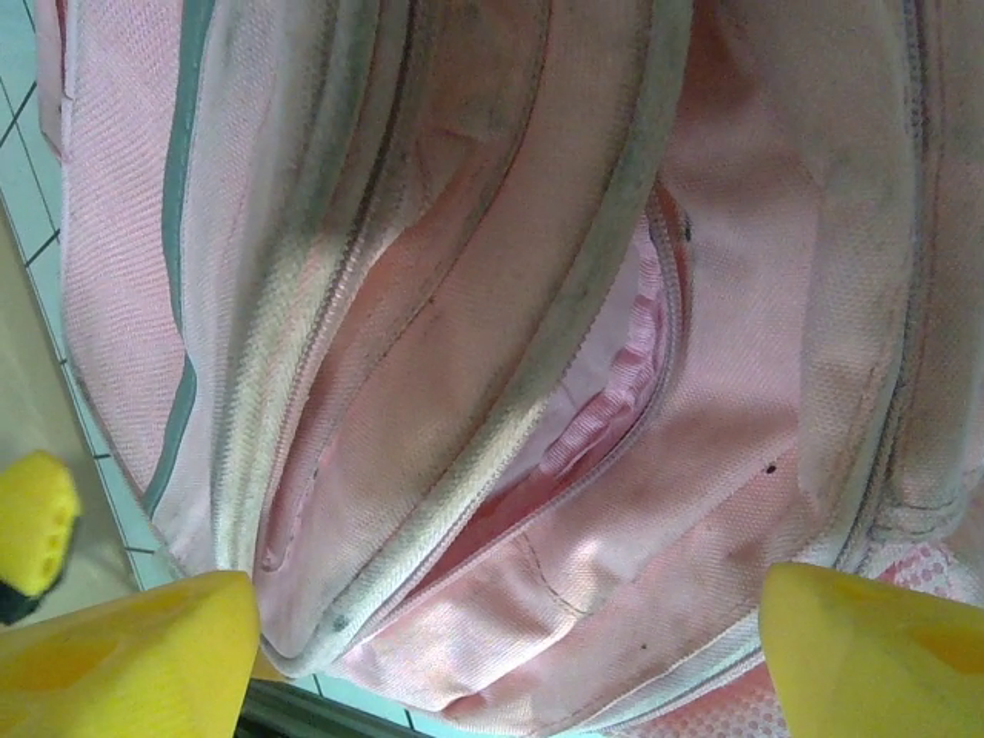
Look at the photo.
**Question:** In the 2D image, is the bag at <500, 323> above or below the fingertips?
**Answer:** Above

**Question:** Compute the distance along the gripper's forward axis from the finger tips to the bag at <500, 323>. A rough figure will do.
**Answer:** About 3 centimeters

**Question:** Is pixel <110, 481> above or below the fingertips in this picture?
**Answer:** Above

